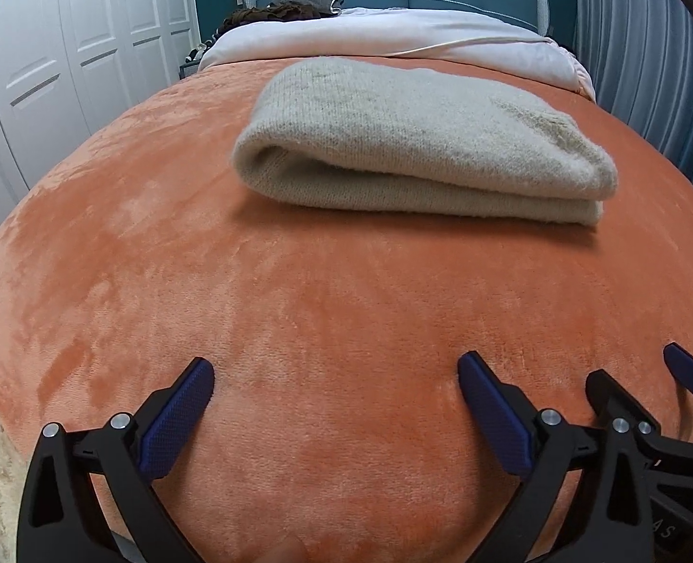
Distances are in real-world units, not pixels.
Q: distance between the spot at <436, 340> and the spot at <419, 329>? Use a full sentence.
The actual distance between the spot at <436, 340> and the spot at <419, 329> is close to 0.3 inches.
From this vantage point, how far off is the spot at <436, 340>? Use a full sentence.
The spot at <436, 340> appears at a camera distance of 4.5 inches.
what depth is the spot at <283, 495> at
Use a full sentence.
From the viewpoint of this photo, the spot at <283, 495> is 3.0 inches away.
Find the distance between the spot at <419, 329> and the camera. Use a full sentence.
The depth at the spot at <419, 329> is 4.6 inches.
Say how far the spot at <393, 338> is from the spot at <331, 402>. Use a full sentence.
The estimated distance from the spot at <331, 402> to the spot at <393, 338> is 1.4 inches.
